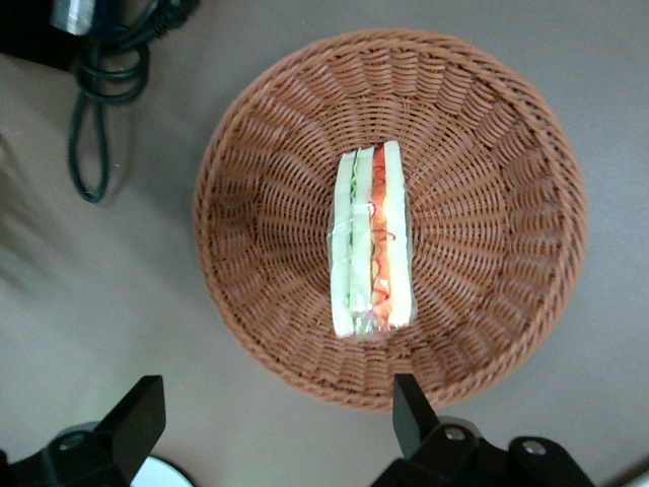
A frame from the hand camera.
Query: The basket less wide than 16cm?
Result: No.
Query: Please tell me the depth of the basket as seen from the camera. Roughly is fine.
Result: 31cm.
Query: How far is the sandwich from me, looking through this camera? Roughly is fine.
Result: 26cm.
